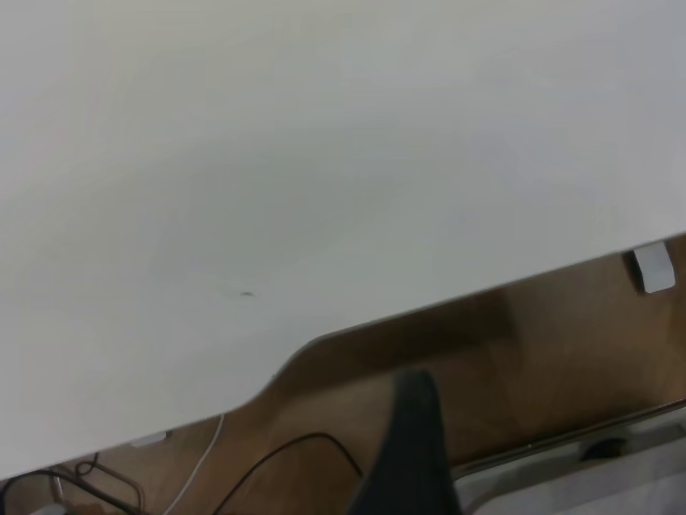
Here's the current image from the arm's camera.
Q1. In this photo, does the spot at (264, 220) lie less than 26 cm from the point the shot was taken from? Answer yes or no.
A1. no

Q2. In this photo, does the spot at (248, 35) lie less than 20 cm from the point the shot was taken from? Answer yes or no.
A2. no

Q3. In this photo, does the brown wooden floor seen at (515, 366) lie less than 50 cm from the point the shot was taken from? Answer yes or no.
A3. no

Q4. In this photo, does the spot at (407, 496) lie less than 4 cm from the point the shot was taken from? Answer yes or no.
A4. no

